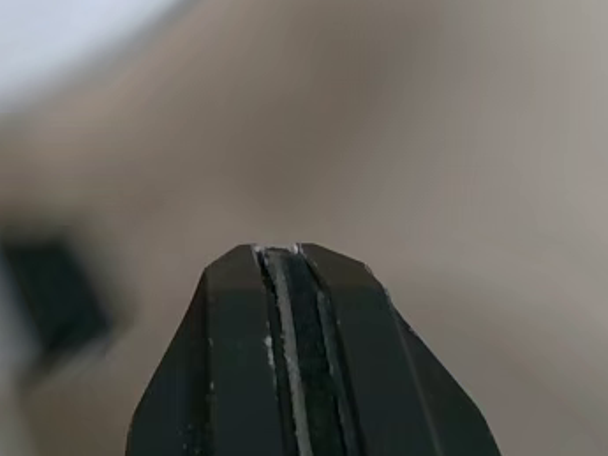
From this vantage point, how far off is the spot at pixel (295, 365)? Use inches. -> About 2.7 inches from the camera.
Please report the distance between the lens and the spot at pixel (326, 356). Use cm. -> About 6.9 centimeters from the camera.
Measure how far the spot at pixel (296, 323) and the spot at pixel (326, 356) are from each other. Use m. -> Somewhere around 0.005 meters.
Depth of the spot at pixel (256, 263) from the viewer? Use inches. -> 3.3 inches, roughly.
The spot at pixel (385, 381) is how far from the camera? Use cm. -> Looks like 6.7 centimeters.
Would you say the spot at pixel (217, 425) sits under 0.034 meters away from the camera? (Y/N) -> N
